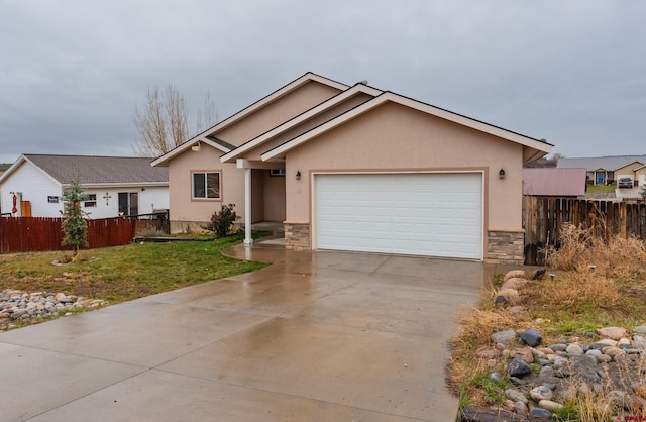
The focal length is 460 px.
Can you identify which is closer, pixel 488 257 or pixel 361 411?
pixel 361 411

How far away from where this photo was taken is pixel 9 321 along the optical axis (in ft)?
24.6

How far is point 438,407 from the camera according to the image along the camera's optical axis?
14.0 feet

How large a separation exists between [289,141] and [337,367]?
995cm

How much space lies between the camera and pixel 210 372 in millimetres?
5137

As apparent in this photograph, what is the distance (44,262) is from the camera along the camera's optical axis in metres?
14.1

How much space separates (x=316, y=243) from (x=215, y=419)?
10.5 m

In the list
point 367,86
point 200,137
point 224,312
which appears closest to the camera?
point 224,312

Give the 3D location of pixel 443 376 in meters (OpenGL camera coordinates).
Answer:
(1.31, -1.80, -4.99)

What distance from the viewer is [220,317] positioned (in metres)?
7.35

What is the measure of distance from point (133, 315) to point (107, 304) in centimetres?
117

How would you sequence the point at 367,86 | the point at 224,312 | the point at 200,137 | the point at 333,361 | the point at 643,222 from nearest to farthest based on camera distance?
the point at 333,361 → the point at 224,312 → the point at 643,222 → the point at 367,86 → the point at 200,137

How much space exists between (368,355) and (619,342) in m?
2.92

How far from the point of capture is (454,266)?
11.9 metres

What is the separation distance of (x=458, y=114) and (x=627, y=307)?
6613mm

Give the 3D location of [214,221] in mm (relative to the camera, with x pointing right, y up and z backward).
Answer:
(-4323, -422, -18266)

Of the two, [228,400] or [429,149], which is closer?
[228,400]

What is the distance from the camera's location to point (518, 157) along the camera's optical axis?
1205cm

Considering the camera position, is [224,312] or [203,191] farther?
[203,191]

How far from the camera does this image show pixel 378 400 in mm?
4438

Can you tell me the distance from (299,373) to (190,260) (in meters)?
8.91

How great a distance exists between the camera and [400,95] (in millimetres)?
12828

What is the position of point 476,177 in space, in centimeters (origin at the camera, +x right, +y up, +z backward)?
(421, 92, -1253)
